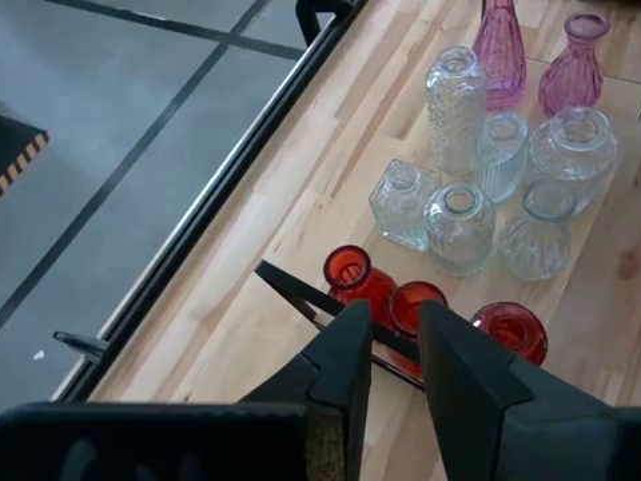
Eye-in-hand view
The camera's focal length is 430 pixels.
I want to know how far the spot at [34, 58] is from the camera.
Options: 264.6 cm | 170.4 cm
264.6 cm
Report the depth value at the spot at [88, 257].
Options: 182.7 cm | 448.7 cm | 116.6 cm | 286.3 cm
182.7 cm
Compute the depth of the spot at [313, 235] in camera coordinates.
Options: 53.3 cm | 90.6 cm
53.3 cm
